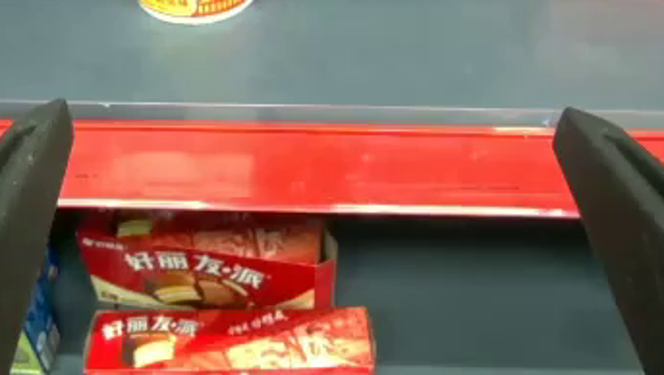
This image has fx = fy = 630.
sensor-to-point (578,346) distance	690 millimeters
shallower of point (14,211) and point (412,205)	Point (14,211)
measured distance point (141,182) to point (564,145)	201 millimeters
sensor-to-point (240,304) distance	637 millimeters
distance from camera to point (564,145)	127 millimeters
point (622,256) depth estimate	108 millimeters
